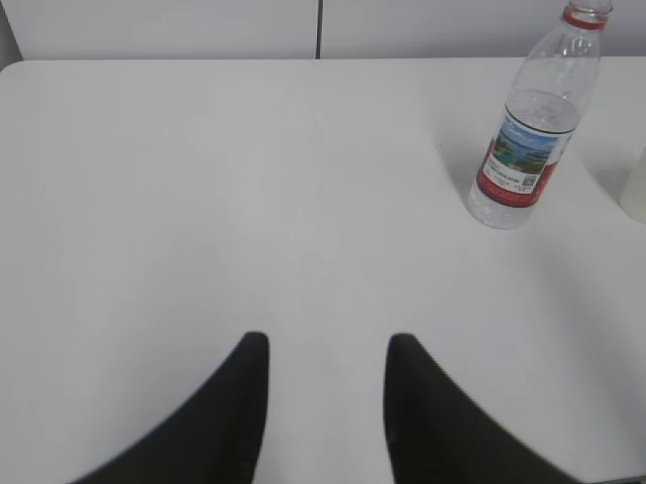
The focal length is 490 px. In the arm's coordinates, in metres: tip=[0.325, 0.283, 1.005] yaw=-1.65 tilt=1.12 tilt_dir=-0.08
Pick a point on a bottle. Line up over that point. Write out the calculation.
Bottle: at (527, 136)
Where the gripper would land: below the image
Error right in the image ≈ 0.165 m
Error up in the image ≈ 0.283 m
Image right, in the arm's axes = (cos(yaw), sin(yaw)) = (cos(-1.65), sin(-1.65)) = (-0.079, -0.997)
Image up, in the arm's axes = (-sin(yaw), cos(yaw)) = (0.997, -0.079)
Move = error right × image right + error up × image up = 0.165 × (-0.079, -0.997) + 0.283 × (0.997, -0.079) = (0.269, -0.187) m
Goal = tip + move = (0.325, 0.283) + (0.269, -0.187) = (0.594, 0.096) m
Distance to move = √(0.269² + (-0.187)²) = 0.328 m
Lined up before moving (within 0.02 m)? 0.328 ≥ 0.02, so no
